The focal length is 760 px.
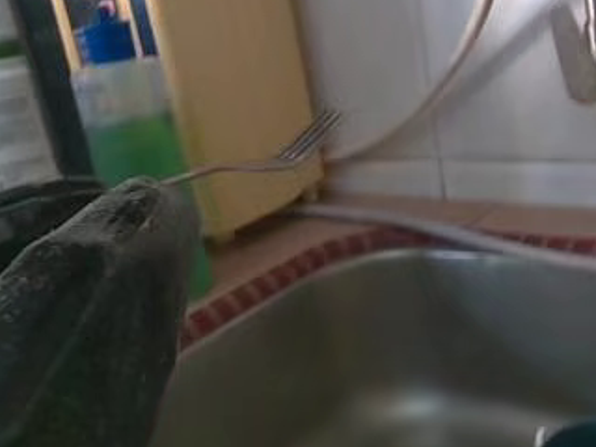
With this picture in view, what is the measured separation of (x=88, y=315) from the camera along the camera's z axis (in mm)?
71

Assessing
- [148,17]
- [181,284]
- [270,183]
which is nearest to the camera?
[181,284]

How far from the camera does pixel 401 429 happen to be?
0.599 m

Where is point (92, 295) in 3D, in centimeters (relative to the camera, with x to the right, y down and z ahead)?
(-1.9, 0.6, 7.3)

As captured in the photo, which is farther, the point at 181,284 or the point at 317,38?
the point at 317,38

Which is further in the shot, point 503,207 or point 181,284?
point 503,207

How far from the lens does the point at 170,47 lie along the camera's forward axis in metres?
0.566

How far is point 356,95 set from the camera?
0.687 meters

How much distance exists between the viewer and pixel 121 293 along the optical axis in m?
0.077

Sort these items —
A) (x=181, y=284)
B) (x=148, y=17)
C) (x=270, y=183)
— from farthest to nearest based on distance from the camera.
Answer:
(x=270, y=183) → (x=148, y=17) → (x=181, y=284)

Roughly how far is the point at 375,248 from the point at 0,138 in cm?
42.6

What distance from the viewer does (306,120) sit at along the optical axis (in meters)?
0.692

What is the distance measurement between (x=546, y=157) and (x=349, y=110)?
0.647 ft

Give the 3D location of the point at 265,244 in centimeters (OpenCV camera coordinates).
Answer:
(-2.5, 1.7, 63.1)

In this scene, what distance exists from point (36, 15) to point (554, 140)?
460 mm

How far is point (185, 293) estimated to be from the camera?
3.81 inches

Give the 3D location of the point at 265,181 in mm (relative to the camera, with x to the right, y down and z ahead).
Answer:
(-26, -36, 643)

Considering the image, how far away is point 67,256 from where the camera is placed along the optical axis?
7.7 cm

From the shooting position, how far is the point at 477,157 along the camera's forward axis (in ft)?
2.046

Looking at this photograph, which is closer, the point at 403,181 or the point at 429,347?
the point at 429,347

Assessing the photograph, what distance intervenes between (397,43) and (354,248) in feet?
0.601

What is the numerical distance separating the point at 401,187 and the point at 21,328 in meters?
0.633

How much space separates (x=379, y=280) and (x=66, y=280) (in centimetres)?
53.1
